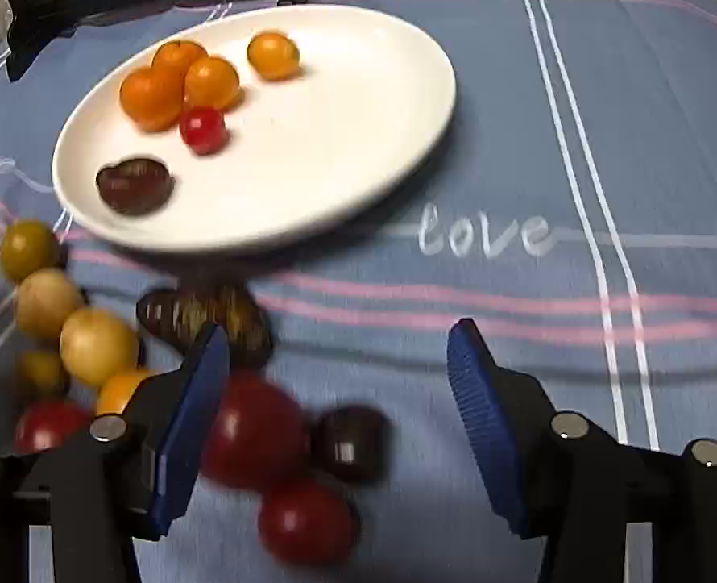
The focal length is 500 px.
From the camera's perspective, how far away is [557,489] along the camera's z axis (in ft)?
0.237

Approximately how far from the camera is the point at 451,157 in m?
0.263

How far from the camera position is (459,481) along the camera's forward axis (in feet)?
0.557

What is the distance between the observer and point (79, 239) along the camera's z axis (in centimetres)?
25.9

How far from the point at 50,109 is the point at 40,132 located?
0.036 metres

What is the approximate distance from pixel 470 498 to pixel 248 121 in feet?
0.841

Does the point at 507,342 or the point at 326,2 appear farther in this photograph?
the point at 326,2

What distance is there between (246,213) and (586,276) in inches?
6.77

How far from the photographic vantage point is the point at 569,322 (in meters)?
0.196

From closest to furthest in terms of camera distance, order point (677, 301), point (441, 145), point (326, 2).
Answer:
point (677, 301) < point (441, 145) < point (326, 2)

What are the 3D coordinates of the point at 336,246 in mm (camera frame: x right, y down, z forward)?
(-11, -22, 241)

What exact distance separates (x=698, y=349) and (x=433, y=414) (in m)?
0.117

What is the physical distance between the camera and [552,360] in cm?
19.0

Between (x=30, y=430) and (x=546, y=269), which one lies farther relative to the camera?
(x=546, y=269)

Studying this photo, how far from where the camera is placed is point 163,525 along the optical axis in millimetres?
70

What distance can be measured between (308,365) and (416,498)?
0.234 ft

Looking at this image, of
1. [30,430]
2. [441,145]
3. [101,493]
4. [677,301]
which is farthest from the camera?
[441,145]

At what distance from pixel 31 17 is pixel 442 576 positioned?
2.155ft

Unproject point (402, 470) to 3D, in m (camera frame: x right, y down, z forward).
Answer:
(0.016, 0.067, 0.175)

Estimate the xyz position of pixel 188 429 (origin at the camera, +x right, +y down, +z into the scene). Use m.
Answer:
(-0.032, 0.027, 0.088)

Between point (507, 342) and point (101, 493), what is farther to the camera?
point (507, 342)

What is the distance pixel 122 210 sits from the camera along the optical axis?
0.810 ft

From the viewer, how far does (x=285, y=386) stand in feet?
0.659
